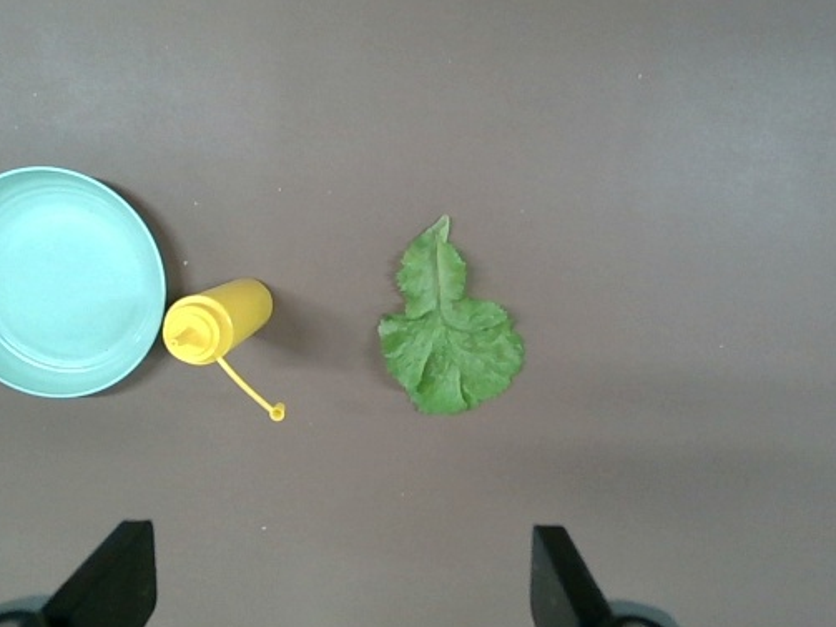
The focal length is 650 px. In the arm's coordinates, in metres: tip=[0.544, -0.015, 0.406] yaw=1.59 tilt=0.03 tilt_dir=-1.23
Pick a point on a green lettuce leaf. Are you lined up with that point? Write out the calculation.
Green lettuce leaf: at (451, 348)
Going straight down, the gripper lands at: (387, 316)
Gap right in the image ≈ 0.055 m
Gap up in the image ≈ -0.028 m
Image right, in the arm's axes = (cos(yaw), sin(yaw)) = (cos(1.59), sin(1.59)) = (-0.019, 1.000)
Image up, in the arm's axes = (-sin(yaw), cos(yaw)) = (-1.000, -0.019)
Move = gap right × image right + gap up × image up = 0.055 × (-0.019, 1.000) + (-0.028) × (-1.000, -0.019) = (0.027, 0.056) m
Goal = tip + move = (0.544, -0.015) + (0.027, 0.056) = (0.571, 0.041) m
Distance to move = √(0.027² + 0.056²) = 0.062 m
Lined up (within 0.02 m)? 0.062 ≥ 0.02, so no
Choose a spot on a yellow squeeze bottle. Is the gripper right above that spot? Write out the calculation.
Yellow squeeze bottle: at (211, 320)
Going straight down, the gripper lands at: (387, 316)
Gap right in the image ≈ -0.111 m
Gap up in the image ≈ 0.019 m
Image right, in the arm's axes = (cos(yaw), sin(yaw)) = (cos(1.59), sin(1.59)) = (-0.019, 1.000)
Image up, in the arm's axes = (-sin(yaw), cos(yaw)) = (-1.000, -0.019)
Move = gap right × image right + gap up × image up = -0.111 × (-0.019, 1.000) + 0.019 × (-1.000, -0.019) = (-0.017, -0.111) m
Goal = tip + move = (0.544, -0.015) + (-0.017, -0.111) = (0.527, -0.126) m
Distance to move = √((-0.017)² + (-0.111)²) = 0.112 m
Lined up (within 0.02 m)? 0.112 ≥ 0.02, so no
